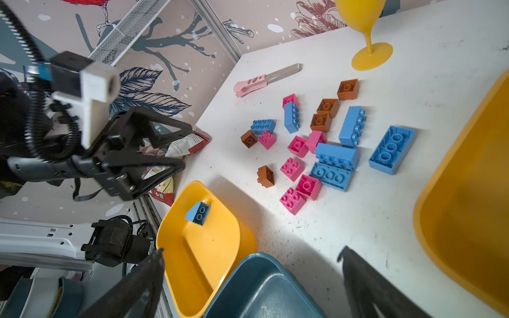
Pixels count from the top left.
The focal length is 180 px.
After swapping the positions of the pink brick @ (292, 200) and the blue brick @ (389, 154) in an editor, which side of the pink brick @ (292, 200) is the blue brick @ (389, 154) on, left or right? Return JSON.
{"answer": "left"}

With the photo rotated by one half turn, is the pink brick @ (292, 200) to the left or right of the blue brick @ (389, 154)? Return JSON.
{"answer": "right"}

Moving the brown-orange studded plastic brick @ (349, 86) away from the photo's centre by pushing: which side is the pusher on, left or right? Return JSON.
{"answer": "left"}

